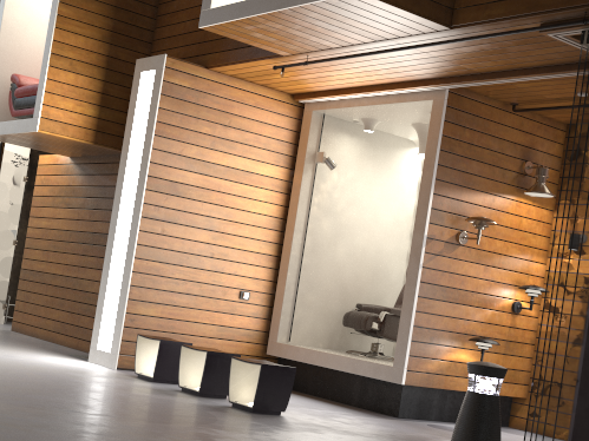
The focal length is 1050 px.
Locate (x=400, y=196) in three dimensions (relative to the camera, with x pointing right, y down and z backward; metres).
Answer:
(1.18, -0.27, -11.86)

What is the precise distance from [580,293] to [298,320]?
14.8 feet

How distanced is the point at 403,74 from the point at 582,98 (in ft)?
8.52

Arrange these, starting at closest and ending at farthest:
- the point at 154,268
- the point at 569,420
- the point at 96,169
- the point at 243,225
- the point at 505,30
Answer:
the point at 569,420 < the point at 505,30 < the point at 154,268 < the point at 243,225 < the point at 96,169

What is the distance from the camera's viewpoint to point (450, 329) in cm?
972

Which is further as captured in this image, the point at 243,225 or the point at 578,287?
the point at 243,225

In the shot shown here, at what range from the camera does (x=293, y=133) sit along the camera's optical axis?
11.1m

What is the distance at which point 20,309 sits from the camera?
12.9m

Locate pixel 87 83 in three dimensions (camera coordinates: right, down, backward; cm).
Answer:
(-217, -144, -1090)

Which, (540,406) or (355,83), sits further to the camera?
(355,83)

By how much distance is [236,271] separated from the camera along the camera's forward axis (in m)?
10.7

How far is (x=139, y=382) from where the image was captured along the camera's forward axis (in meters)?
8.99

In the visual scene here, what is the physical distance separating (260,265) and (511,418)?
295 cm

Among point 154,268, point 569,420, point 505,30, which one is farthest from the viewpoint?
point 154,268

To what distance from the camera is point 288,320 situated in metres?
10.9

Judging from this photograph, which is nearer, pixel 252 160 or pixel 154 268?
pixel 154 268

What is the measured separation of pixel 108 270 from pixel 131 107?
1.65 m

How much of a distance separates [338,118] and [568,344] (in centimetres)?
495

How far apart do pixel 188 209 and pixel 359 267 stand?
2215 millimetres

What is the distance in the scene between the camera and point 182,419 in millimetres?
6938

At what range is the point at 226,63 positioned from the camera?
10.1 m

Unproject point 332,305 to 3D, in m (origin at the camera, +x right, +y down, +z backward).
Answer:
(0.40, 0.92, -11.28)

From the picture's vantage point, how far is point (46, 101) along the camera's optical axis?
1061 cm
